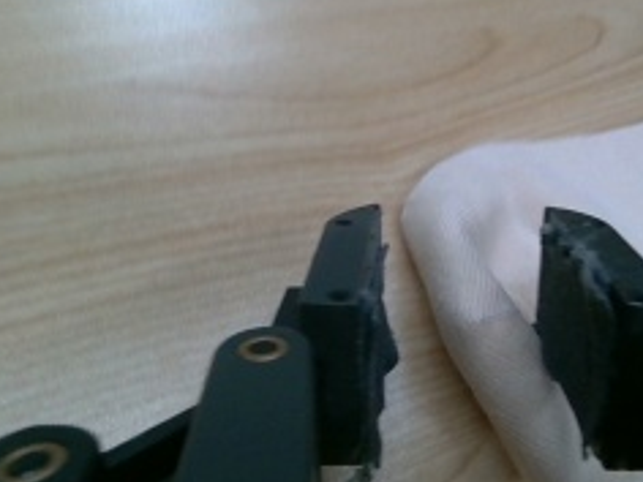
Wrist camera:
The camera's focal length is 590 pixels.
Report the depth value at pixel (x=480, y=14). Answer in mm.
166 mm.
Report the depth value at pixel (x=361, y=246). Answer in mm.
85 mm.
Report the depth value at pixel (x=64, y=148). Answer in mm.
120 mm.
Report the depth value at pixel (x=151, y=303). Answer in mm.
106 mm.
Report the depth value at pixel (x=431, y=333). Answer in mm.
112 mm.
